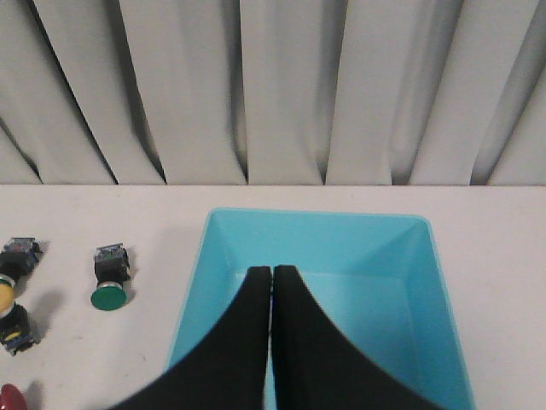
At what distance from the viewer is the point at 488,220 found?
0.577 metres

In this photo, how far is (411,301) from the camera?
0.471 metres

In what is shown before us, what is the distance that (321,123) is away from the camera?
56.8 cm

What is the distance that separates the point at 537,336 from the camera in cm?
45.4

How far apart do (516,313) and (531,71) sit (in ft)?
0.926

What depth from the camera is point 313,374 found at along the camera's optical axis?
0.065 metres

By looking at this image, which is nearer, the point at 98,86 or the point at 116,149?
the point at 98,86

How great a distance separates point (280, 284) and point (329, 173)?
534mm

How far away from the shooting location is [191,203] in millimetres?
631

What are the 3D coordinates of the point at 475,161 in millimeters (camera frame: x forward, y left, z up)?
(607, -295, 49)

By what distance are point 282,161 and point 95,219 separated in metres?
0.286

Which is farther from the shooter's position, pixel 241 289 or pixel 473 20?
pixel 473 20

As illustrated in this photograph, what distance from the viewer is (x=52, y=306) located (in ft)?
1.676

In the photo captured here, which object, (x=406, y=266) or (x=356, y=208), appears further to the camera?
(x=356, y=208)

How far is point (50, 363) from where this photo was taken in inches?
18.00

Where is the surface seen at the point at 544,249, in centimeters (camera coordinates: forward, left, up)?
(53.8, -34.9, -7.0)

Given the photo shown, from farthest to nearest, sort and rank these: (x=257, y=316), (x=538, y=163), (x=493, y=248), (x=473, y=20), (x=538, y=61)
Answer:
(x=538, y=163) → (x=493, y=248) → (x=538, y=61) → (x=473, y=20) → (x=257, y=316)

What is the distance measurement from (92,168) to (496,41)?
561mm

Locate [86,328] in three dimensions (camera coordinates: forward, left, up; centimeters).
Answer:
(48.7, 21.1, -15.3)

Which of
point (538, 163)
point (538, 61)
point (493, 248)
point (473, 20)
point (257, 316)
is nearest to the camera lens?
point (257, 316)

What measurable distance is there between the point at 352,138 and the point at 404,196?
5.06 inches

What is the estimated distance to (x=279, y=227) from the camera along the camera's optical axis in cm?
47.5

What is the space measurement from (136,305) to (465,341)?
0.374 m
